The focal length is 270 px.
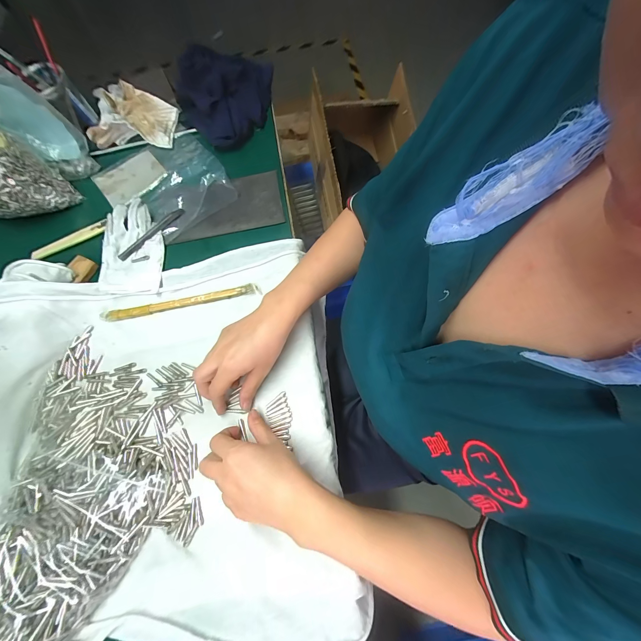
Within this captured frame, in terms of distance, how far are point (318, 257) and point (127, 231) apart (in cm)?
32.9

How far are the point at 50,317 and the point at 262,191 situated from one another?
13.96 inches

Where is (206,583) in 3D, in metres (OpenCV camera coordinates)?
(-0.120, 0.278, 0.287)

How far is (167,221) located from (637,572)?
58.7 cm

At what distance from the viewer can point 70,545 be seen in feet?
0.921

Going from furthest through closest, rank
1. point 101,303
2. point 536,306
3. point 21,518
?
point 101,303, point 21,518, point 536,306

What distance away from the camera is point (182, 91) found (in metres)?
0.497

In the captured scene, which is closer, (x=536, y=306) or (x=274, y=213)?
(x=536, y=306)

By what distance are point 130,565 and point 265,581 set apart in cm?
15.0

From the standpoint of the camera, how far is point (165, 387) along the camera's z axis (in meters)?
0.361

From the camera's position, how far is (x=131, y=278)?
0.410 metres

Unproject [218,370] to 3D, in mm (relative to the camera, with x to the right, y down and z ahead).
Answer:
(-116, 57, 309)

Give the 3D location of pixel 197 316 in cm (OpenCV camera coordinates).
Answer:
(-17.8, -0.5, 39.5)

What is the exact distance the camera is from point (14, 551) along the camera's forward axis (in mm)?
279

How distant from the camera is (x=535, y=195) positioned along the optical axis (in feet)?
0.490

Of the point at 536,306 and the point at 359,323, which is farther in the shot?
the point at 359,323

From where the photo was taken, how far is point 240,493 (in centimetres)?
25.6

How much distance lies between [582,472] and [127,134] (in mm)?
761

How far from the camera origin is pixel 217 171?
459 millimetres

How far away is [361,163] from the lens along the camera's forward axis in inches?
28.27

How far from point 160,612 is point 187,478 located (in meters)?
0.121

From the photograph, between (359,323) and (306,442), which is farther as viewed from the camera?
(306,442)

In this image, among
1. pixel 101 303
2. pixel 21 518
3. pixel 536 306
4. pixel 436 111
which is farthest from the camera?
pixel 101 303
